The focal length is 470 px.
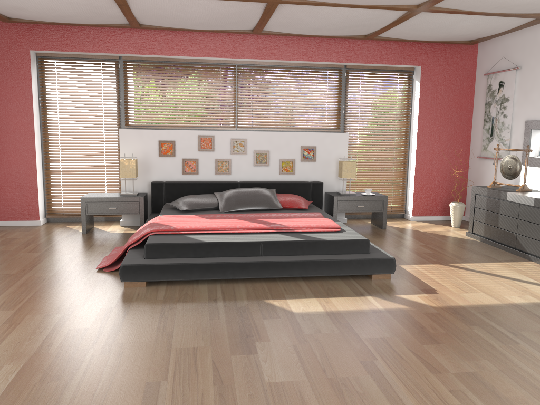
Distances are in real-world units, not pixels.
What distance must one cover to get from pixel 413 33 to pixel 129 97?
3544 millimetres

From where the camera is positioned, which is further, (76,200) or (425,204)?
(425,204)

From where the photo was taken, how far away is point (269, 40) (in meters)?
5.90

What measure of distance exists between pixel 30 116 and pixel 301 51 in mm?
3418

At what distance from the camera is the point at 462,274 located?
4.04 meters

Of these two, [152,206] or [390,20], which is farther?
[152,206]

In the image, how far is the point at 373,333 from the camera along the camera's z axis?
281cm

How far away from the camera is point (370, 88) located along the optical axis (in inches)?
253

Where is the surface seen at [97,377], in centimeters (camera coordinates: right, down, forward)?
(-83, 84, 226)

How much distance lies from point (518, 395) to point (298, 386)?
3.33ft

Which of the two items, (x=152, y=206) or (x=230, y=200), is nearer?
(x=230, y=200)

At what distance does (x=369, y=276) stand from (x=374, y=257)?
0.60 feet

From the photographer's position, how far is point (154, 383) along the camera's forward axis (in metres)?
2.21

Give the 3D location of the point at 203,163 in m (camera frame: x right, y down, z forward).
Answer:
(-0.84, -0.50, 5.90)

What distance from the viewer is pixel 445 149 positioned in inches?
255

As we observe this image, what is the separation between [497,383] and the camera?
7.41 ft

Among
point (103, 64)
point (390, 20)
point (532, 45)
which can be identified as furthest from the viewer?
point (103, 64)

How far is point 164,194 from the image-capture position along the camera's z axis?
5705mm

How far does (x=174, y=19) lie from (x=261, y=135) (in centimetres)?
176

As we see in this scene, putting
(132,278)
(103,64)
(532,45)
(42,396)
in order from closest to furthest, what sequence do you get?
(42,396) → (132,278) → (532,45) → (103,64)

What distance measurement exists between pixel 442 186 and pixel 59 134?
516 cm

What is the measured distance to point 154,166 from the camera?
5.82 m

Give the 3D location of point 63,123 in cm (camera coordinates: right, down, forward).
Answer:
(-259, -99, 585)
